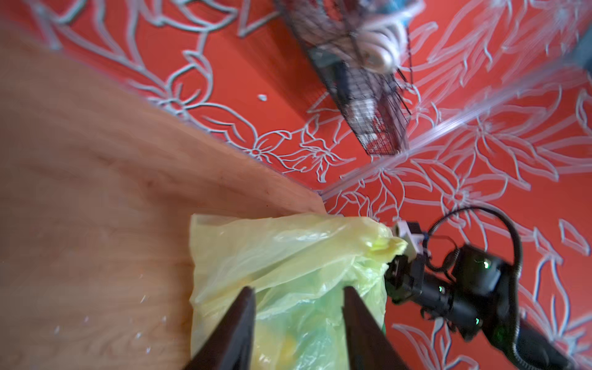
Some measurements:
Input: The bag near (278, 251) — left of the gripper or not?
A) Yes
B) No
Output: A)
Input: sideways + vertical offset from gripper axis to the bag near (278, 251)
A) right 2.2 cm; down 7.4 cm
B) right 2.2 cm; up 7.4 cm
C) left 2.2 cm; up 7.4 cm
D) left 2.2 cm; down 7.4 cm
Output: D)
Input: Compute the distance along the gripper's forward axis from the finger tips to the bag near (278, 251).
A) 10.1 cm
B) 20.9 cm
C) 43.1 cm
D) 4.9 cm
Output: A)
